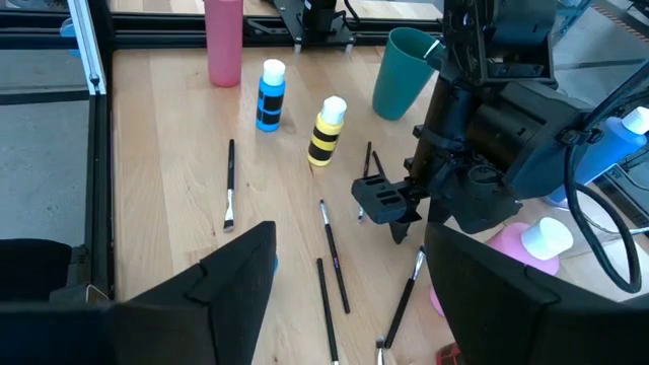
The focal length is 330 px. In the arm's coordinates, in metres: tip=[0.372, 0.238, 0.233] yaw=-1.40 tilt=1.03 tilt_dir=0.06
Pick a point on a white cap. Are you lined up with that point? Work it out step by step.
White cap: pixel (546, 238)
Going straight down, the gripper lands at: (289, 363)
Offset right in the image ≈ 0.177 m
Offset up in the image ≈ 0.065 m
Image right, in the arm's axes = (cos(yaw), sin(yaw)) = (cos(-1.40), sin(-1.40)) = (0.170, -0.985)
Image up, in the arm's axes = (-sin(yaw), cos(yaw)) = (0.985, 0.170)
Move = offset right · image right + offset up · image up = 0.177 · (0.170, -0.985) + 0.065 · (0.985, 0.170) = (0.094, -0.163) m
Goal = tip + move = (0.372, 0.238) + (0.094, -0.163) = (0.466, 0.075) m
Length of the move = √(0.094² + (-0.163)²) = 0.188 m
Lined up (within 0.02 m)? 0.188 ≥ 0.02, so no
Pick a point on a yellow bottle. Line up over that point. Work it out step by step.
Yellow bottle: pixel (330, 122)
Going straight down, the gripper lands at: (289, 363)
Offset right in the image ≈ 0.027 m
Offset up in the image ≈ 0.243 m
Image right, in the arm's axes = (cos(yaw), sin(yaw)) = (cos(-1.40), sin(-1.40)) = (0.170, -0.985)
Image up, in the arm's axes = (-sin(yaw), cos(yaw)) = (0.985, 0.170)
Move = offset right · image right + offset up · image up = 0.027 · (0.170, -0.985) + 0.243 · (0.985, 0.170) = (0.244, 0.015) m
Goal = tip + move = (0.372, 0.238) + (0.244, 0.015) = (0.616, 0.253) m
Length of the move = √(0.244² + 0.015²) = 0.244 m
Lined up to begin with (within 0.02 m)? 0.244 ≥ 0.02, so no
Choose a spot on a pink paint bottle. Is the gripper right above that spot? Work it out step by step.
Pink paint bottle: pixel (224, 30)
Going straight down, the gripper lands at: (289, 363)
Offset right in the image ≈ -0.119 m
Offset up in the image ≈ 0.377 m
Image right, in the arm's axes = (cos(yaw), sin(yaw)) = (cos(-1.40), sin(-1.40)) = (0.170, -0.985)
Image up, in the arm's axes = (-sin(yaw), cos(yaw)) = (0.985, 0.170)
Move = offset right · image right + offset up · image up = -0.119 · (0.170, -0.985) + 0.377 · (0.985, 0.170) = (0.351, 0.181) m
Goal = tip + move = (0.372, 0.238) + (0.351, 0.181) = (0.723, 0.419) m
Length of the move = √(0.351² + 0.181²) = 0.395 m
Lined up (within 0.02 m)? 0.395 ≥ 0.02, so no
